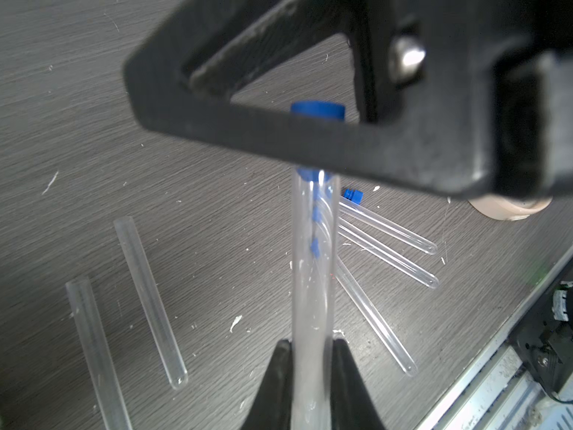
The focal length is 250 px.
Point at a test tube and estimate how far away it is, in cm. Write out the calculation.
Position in the image: (128, 237)
Edge pixels: (121, 217), (181, 387)
Size in pixels = √((181 − 121)² + (387 − 217)²) = 180 px
True size ≈ 15.5 cm
Distance = focal length × true size ÷ size in pixels = 250 × 15.5 ÷ 180 = 21.5 cm
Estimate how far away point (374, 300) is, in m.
0.272
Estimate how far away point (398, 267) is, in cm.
28.9
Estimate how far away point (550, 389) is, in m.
0.276
